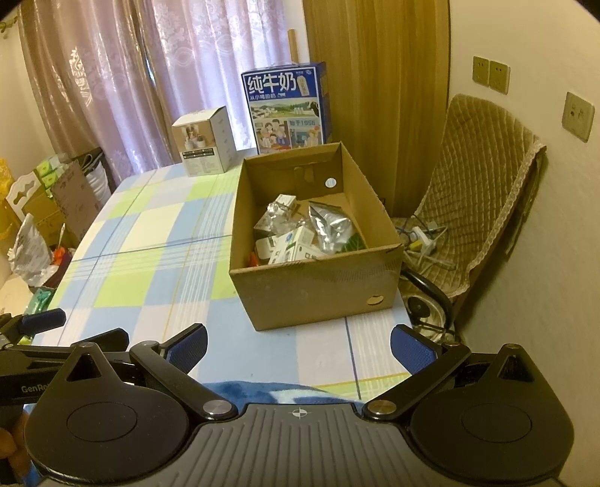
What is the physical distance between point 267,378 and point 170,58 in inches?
64.29

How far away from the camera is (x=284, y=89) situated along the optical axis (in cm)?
66.0

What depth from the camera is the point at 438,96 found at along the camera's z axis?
799mm

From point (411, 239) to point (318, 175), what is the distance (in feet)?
1.631

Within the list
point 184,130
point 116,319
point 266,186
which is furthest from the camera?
point 184,130

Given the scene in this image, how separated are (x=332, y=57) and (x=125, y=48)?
1.278m

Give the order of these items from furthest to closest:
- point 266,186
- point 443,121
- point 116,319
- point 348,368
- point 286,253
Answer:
1. point 443,121
2. point 266,186
3. point 116,319
4. point 286,253
5. point 348,368

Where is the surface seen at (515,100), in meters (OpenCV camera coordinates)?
(0.578, -0.418, 0.489)

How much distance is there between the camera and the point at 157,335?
413 millimetres

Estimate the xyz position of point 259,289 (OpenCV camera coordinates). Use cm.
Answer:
(-4.8, 3.9, 34.0)

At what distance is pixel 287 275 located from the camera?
32.7cm

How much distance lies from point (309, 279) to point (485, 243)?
611mm

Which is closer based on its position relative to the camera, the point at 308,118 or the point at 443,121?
the point at 308,118

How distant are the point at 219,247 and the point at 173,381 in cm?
50.7

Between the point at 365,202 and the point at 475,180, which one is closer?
the point at 365,202

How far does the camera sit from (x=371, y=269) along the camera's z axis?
0.335m

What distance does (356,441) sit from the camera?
0.044 m

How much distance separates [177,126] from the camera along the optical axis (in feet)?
2.238

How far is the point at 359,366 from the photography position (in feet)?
1.153

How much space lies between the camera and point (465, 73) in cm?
64.6

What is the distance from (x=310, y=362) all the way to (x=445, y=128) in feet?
2.851

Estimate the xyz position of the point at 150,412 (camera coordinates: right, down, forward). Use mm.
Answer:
(-31, 33, 47)

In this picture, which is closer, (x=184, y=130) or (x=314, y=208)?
(x=314, y=208)
